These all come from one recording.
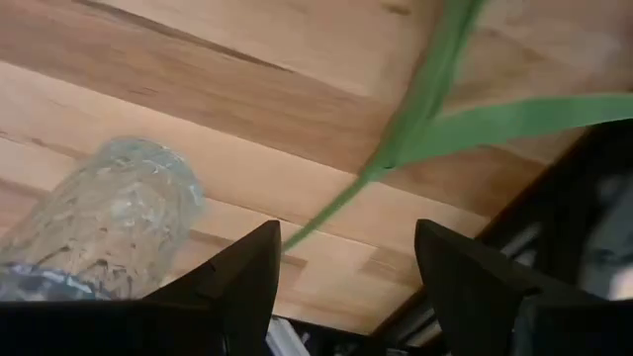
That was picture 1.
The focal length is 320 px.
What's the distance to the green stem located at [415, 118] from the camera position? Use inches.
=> 6.0
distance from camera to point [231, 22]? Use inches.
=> 5.2
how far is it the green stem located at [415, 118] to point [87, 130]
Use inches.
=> 6.9
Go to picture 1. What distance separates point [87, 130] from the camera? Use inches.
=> 7.0
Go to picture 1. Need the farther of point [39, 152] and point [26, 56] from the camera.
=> point [39, 152]
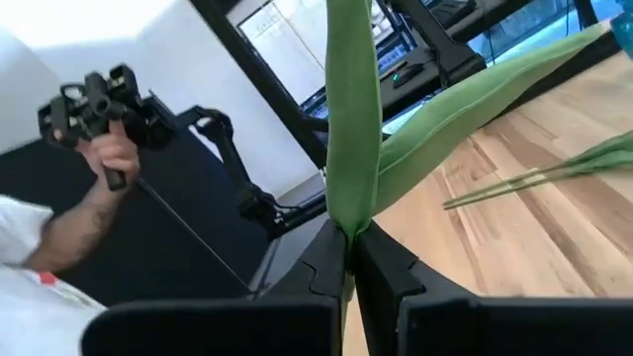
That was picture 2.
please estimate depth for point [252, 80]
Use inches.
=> 28.0
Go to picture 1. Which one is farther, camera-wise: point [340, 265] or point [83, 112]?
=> point [340, 265]
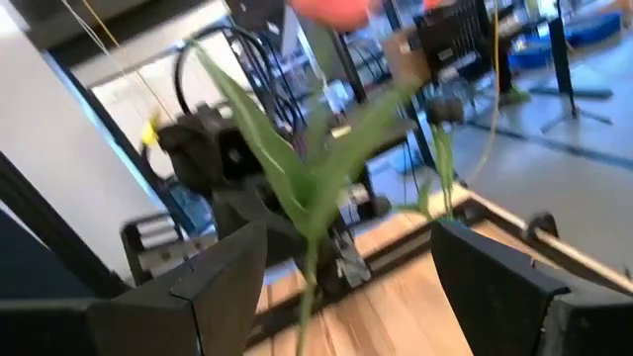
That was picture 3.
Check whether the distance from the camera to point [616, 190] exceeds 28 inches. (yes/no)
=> Yes
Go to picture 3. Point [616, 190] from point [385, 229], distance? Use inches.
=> 66.9
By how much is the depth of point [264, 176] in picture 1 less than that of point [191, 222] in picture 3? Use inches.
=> 122.1
